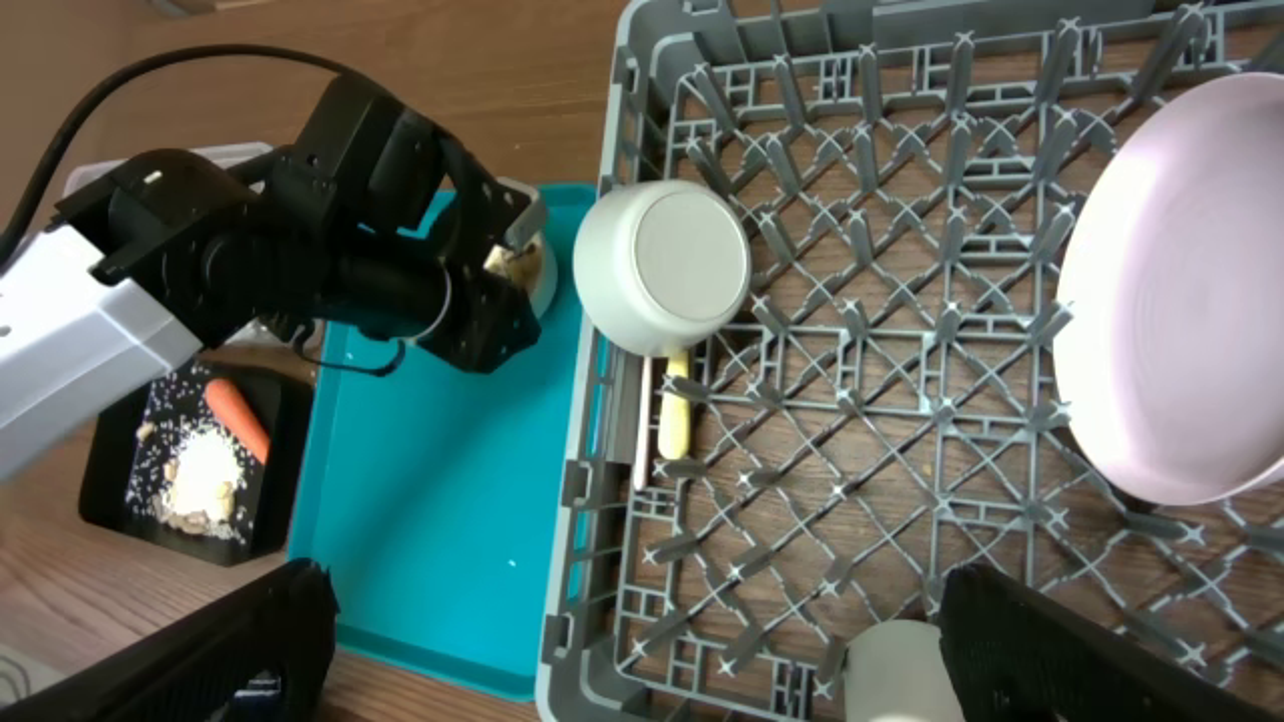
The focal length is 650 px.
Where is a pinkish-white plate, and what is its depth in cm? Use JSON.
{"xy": [1170, 289], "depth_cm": 30.6}
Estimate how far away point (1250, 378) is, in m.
0.27
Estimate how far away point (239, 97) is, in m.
0.77
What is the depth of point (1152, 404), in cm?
30.9
